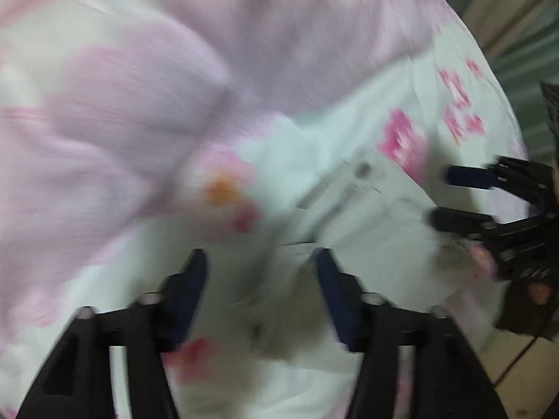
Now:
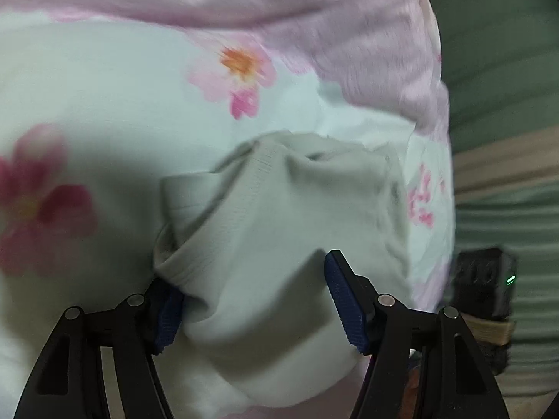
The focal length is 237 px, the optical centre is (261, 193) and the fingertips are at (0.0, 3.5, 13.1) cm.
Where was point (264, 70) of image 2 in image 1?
[239, 172]
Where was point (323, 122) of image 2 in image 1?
[320, 151]
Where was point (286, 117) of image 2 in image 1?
[286, 184]
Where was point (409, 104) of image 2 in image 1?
[386, 60]
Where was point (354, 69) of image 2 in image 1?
[309, 86]
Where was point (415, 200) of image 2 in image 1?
[454, 112]
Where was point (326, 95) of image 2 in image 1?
[305, 121]
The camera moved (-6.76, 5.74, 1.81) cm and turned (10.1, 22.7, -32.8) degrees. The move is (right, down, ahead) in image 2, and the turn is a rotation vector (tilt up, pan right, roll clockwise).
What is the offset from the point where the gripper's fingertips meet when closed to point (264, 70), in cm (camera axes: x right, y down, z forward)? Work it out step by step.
In image 1: (239, 172)
Lens distortion: large, but it has little effect on this depth
With the camera's turn undone = (239, 172) rotated by (-10.1, -22.7, 32.8) degrees = (146, 174)
Disparity in x = 146 - 264 = -118 px
Pixels from centre = 146 - 261 = -115 px
Depth = (focal length * move right - pixels from centre * move ahead) / disparity = (237 * (-6.76) - (-115) * 1.81) / (-118) = (-1602.12 - (-208.15)) / (-118) = -1393.97 / (-118) = 11.8 cm
Right of the camera: about 0.2 cm
Down from the camera: about -6.8 cm
Offset = (right, down, depth) - fingertips = (0.2, -6.8, 11.8) - (0.0, 3.5, 13.1) = (0.2, -10.3, -1.3) cm
If I closed now, would that point be between the fingertips? no
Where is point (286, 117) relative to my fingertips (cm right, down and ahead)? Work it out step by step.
In image 1: (286, 184)
Lens distortion: small
With the camera's turn undone = (286, 184) rotated by (-10.1, -22.7, 32.8) degrees = (184, 213)
Disparity in x = 184 - 286 = -102 px
Pixels from centre = 184 - 261 = -77 px
Depth = (focal length * move right - pixels from centre * move ahead) / disparity = (237 * (-6.76) - (-77) * 1.81) / (-102) = (-1602.12 - (-139.37)) / (-102) = -1462.75 / (-102) = 14.3 cm
Right of the camera: about 1.5 cm
Down from the camera: about -4.8 cm
Offset = (right, down, depth) - fingertips = (1.5, -4.8, 14.3) - (0.0, 3.5, 13.1) = (1.5, -8.3, 1.2) cm
If I closed now, would that point be between the fingertips? no
